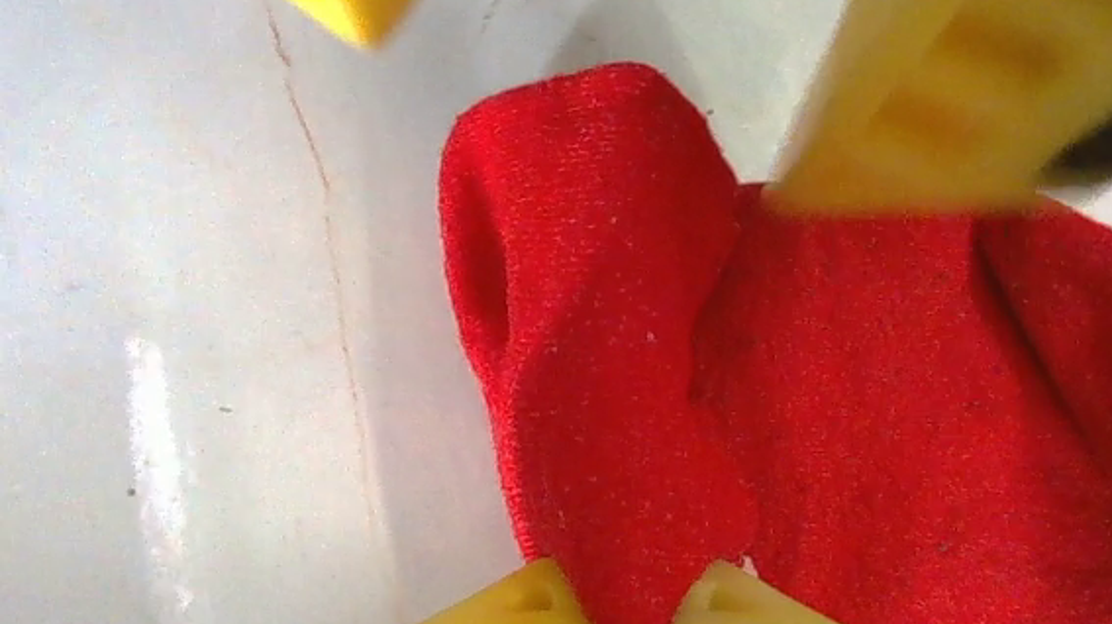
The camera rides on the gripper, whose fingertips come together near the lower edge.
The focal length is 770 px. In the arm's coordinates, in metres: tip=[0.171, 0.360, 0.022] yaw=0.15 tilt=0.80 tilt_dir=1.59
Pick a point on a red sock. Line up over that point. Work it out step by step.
Red sock: pixel (824, 450)
Going straight down, the gripper lands at: (622, 605)
Error right in the image ≈ 0.024 m
Error up in the image ≈ 0.020 m
Image right, in the arm's axes = (cos(yaw), sin(yaw)) = (cos(0.15), sin(0.15)) = (0.989, 0.149)
Image up, in the arm's axes = (-sin(yaw), cos(yaw)) = (-0.149, 0.989)
Move = error right * image right + error up * image up = 0.024 * (0.989, 0.149) + 0.020 * (-0.149, 0.989) = (0.021, 0.023) m
Goal = tip + move = (0.171, 0.360) + (0.021, 0.023) = (0.192, 0.383) m
Length of the move = sqrt(0.021^2 + 0.023^2) = 0.031 m
Lined up to begin with (within 0.02 m)? 0.031 >= 0.02, so no
